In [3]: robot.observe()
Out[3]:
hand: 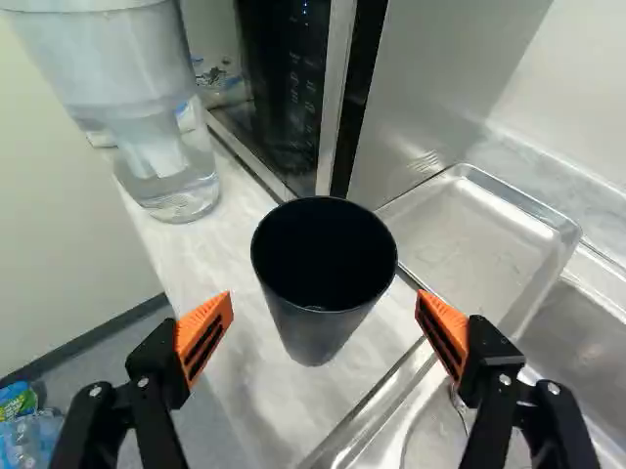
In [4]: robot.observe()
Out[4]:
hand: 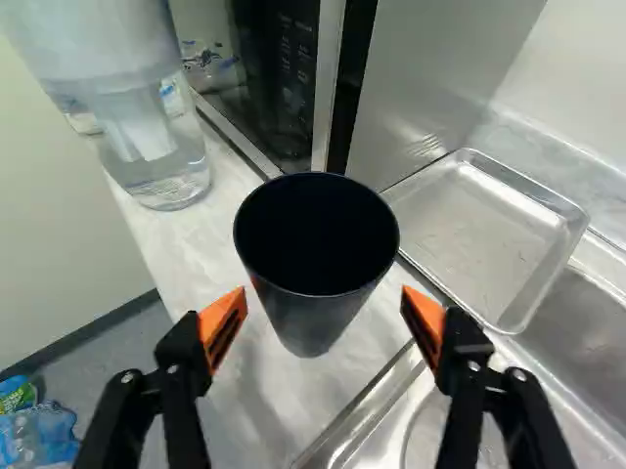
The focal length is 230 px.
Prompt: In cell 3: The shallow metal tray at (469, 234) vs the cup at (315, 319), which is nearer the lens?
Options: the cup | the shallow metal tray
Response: the cup

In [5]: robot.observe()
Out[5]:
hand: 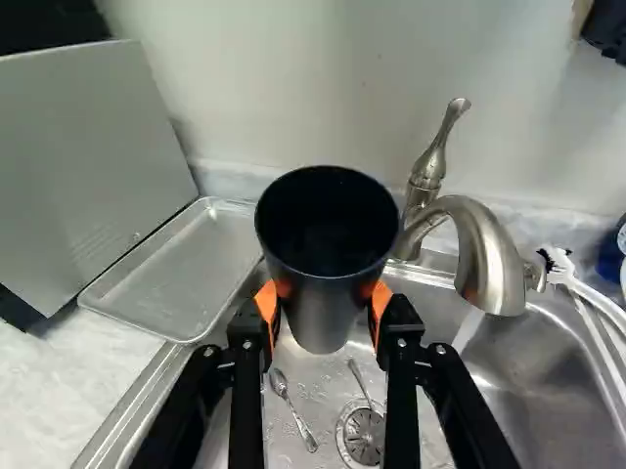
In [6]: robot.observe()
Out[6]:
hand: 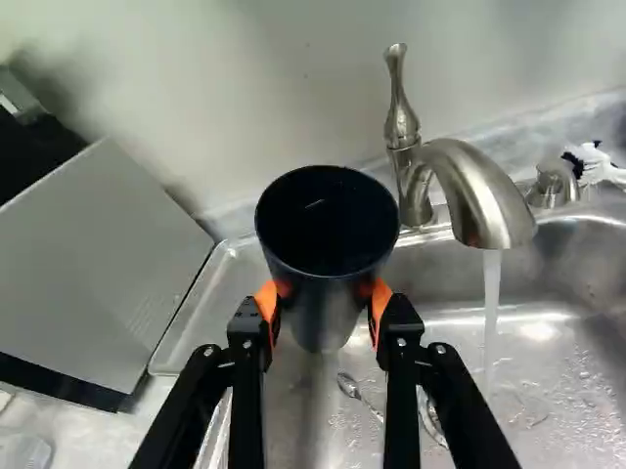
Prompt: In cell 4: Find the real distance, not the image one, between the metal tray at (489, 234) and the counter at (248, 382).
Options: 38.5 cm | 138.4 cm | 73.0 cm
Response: 38.5 cm

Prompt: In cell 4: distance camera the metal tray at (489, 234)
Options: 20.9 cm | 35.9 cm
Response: 35.9 cm

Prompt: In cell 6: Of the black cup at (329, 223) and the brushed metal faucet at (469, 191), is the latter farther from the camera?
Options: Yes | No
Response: Yes

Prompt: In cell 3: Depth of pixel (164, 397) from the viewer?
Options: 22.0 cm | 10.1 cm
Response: 10.1 cm

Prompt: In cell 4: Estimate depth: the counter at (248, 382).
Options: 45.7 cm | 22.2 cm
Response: 22.2 cm

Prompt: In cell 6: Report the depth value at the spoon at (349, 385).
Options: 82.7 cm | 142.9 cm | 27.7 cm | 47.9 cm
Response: 47.9 cm

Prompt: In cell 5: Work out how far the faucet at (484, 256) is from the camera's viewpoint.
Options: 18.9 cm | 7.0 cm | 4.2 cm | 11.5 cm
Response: 18.9 cm

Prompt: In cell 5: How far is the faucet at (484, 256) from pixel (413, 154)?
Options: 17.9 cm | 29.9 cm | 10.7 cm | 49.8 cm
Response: 29.9 cm

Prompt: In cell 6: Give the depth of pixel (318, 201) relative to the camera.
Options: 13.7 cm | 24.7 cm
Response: 13.7 cm

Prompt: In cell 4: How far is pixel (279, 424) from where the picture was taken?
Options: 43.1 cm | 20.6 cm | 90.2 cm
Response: 20.6 cm

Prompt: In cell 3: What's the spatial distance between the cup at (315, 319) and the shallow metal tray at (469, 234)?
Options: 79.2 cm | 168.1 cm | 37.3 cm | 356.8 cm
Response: 37.3 cm

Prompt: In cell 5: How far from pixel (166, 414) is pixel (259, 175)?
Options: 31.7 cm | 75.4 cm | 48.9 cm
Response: 48.9 cm

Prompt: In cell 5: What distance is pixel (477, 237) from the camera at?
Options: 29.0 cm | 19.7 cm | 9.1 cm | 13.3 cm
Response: 19.7 cm

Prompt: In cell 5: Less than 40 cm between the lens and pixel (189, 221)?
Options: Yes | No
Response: No

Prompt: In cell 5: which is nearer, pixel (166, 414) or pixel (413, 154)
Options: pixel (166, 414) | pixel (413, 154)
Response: pixel (166, 414)

